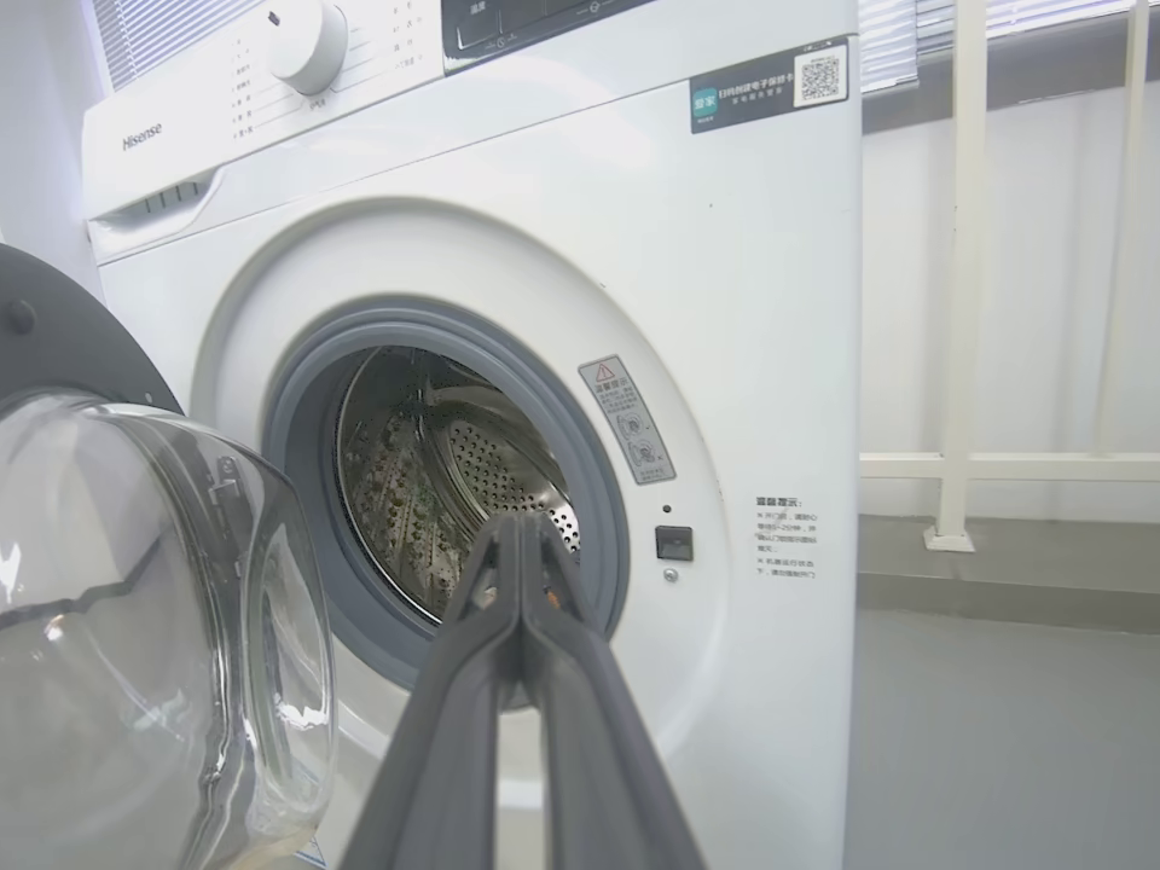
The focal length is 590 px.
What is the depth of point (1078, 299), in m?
0.810
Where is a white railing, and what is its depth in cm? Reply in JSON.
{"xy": [956, 467], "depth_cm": 89.9}
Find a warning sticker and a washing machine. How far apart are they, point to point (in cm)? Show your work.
Warning sticker: pixel (607, 378), depth ≈ 34.4 cm
Washing machine: pixel (479, 215), depth ≈ 33.7 cm
Offset across the image ≈ 11.9 cm
Depth offset = 34.4 − 33.7 = 0.7 cm
Straight-line distance = √(offset across the image² + depth offset²) = √(11.9² + 0.7²) = 11.9 cm
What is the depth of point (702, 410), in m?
0.308
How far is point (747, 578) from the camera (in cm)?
32.3
